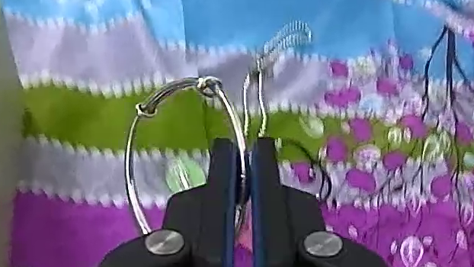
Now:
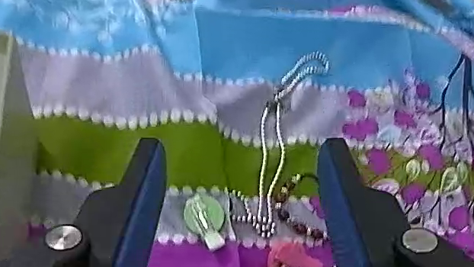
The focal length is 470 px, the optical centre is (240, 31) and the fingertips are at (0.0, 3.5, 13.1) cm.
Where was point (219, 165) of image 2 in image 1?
[201, 130]
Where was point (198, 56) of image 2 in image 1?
[181, 25]
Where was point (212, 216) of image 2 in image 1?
[194, 179]
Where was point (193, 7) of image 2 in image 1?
out of view
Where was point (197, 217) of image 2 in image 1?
[179, 180]
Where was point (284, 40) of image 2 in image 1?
[267, 10]
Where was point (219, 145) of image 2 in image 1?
[201, 111]
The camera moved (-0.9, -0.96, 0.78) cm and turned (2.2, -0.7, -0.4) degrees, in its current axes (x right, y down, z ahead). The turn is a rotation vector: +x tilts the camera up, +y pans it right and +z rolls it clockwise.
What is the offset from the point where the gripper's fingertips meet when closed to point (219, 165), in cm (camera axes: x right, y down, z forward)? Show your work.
Same point in image 1: (201, 130)
Lens distortion: too large to triangulate
Estimated depth ≈ 28.9 cm
Right of the camera ≈ -1.3 cm
Down from the camera ≈ 8.5 cm
Offset = (right, down, depth) - fingertips = (-1.3, 8.5, 28.9) - (0.0, 3.5, 13.1) = (-1.3, 5.0, 15.8) cm
Between the fingers? no
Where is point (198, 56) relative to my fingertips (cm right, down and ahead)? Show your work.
Same point in image 1: (181, 25)
Lens distortion: small
With the camera's turn undone = (181, 25) rotated by (-2.2, 0.7, 0.4) degrees = (187, 43)
Disparity in y = 43 - 56 = -13 px
Pixels from centre = 43 - 31 = 12 px
Depth = (focal length × move down - pixels from centre × move ahead) / disparity = (470 × (-0.96) - 12 × 0.78) / (-13) = (-451.2 - 9.36) / (-13) = -460.56 / (-13) = 35.4 cm
Right of the camera = (x - centre x) × depth / focal length = (198 - 240) × 35.4 / 470 = -3.2 cm
Down from the camera = (y - centre y) × depth / focal length = (56 - 31) × 35.4 / 470 = 1.9 cm
Offset = (right, down, depth) - fingertips = (-3.2, 1.9, 35.4) - (0.0, 3.5, 13.1) = (-3.2, -1.6, 22.3) cm
Between the fingers? no
